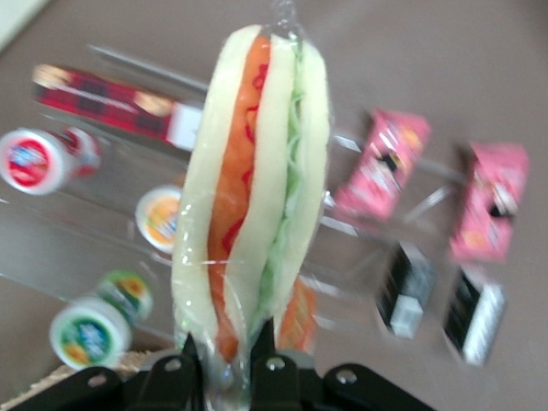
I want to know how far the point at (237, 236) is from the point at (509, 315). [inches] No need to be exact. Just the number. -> 21
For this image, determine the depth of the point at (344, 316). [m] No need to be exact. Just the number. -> 0.56
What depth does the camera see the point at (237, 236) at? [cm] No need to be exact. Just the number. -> 14
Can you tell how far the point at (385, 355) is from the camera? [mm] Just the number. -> 572
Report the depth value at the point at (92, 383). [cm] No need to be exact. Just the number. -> 10
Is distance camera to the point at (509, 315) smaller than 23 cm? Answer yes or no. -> No
